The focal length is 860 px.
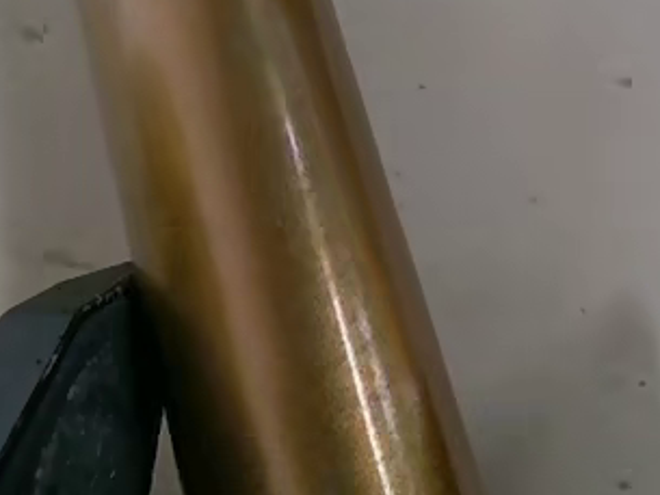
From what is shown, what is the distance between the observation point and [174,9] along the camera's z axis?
0.09 metres

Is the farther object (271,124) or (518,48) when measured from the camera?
(518,48)

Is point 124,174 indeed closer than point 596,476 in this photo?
Yes

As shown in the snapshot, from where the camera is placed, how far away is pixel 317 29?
9.0cm

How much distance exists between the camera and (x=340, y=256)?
83 mm

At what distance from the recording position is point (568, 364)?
0.385ft

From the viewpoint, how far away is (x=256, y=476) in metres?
0.08

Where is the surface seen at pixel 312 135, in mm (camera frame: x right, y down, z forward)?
(-2, -11, 85)

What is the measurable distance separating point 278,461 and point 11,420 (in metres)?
0.03

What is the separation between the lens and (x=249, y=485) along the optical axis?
8.1cm

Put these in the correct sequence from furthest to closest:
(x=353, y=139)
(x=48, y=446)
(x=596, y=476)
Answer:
1. (x=596, y=476)
2. (x=353, y=139)
3. (x=48, y=446)

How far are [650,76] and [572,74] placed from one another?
0.043ft

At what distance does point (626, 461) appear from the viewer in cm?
11.4

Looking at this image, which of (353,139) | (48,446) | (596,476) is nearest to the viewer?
(48,446)

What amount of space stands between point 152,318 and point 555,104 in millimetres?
73

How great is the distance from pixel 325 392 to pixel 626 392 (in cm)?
5.5

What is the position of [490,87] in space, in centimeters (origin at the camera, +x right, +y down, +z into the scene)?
(2.5, -2.5, 12.9)

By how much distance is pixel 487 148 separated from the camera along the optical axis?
126mm

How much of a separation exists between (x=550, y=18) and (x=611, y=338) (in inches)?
2.04

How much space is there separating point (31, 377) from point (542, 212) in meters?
0.08

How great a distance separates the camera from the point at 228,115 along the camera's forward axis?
0.08 m

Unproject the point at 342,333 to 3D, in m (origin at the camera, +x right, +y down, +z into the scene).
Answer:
(0.001, 0.008, 0.082)

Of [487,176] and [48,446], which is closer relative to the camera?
[48,446]
